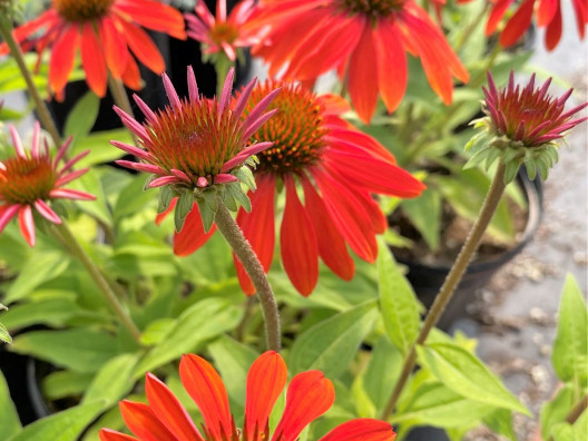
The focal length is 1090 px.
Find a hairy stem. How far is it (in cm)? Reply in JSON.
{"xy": [450, 282], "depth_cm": 38.6}
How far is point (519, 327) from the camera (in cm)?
78.1
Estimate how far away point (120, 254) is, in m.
0.529
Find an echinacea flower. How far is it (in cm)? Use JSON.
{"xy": [322, 185], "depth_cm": 39.9}
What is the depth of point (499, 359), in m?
0.759
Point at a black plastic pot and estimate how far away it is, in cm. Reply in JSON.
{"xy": [476, 270], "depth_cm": 65.9}
